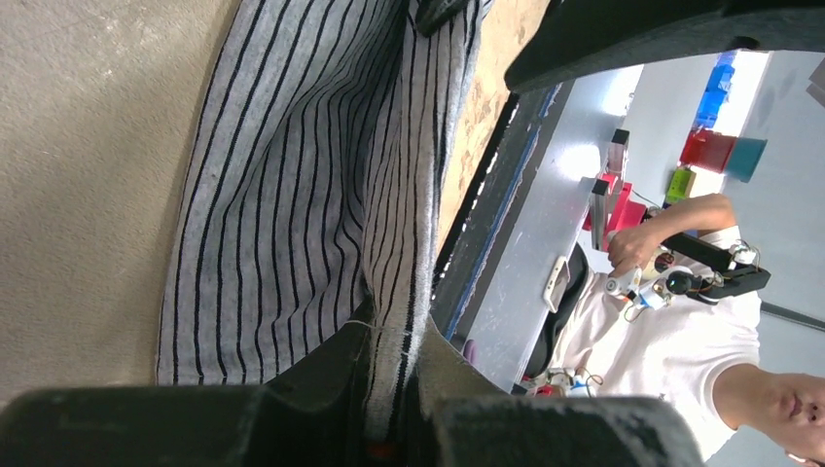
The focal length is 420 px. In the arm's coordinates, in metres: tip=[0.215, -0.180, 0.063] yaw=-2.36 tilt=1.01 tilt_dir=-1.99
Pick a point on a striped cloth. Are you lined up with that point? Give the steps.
Striped cloth: at (307, 223)
Going straight down, the gripper lands at: (355, 285)
Offset right in the image ≈ -0.008 m
Offset up in the image ≈ 0.026 m
Image right, in the arm's axes = (cos(yaw), sin(yaw)) = (cos(-2.36), sin(-2.36)) = (-0.710, -0.704)
Image up, in the arm's axes = (-sin(yaw), cos(yaw)) = (0.704, -0.710)
Move = offset right · image right + offset up · image up = -0.008 · (-0.710, -0.704) + 0.026 · (0.704, -0.710) = (0.024, -0.013) m
Goal = tip + move = (0.215, -0.180) + (0.024, -0.013) = (0.239, -0.193) m
Distance to move = √(0.024² + (-0.013)²) = 0.027 m
Lined up (within 0.02 m)? 0.027 ≥ 0.02, so no
